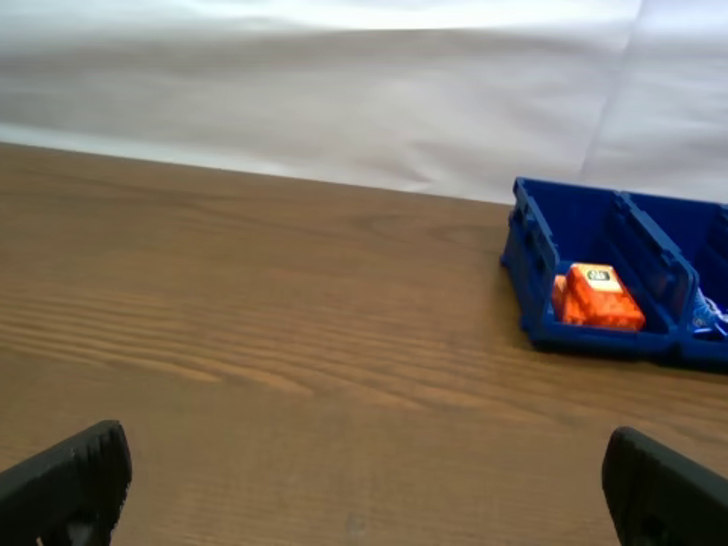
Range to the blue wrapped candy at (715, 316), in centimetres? 39.8 cm
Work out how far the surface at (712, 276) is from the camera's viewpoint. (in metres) 0.450 m
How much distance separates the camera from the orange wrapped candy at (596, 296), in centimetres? 37.0 cm
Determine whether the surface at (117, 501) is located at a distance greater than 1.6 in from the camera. yes
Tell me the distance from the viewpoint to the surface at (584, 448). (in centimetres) 30.6 cm
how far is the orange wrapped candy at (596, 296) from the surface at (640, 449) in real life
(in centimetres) 31.6 cm
